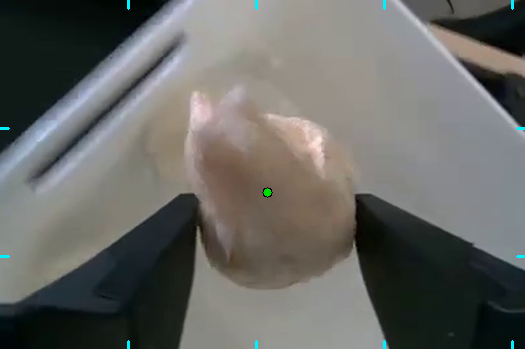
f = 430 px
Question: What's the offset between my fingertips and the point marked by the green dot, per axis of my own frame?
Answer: left by 0.005 metres; up by 0.009 metres; back by 0.003 metres

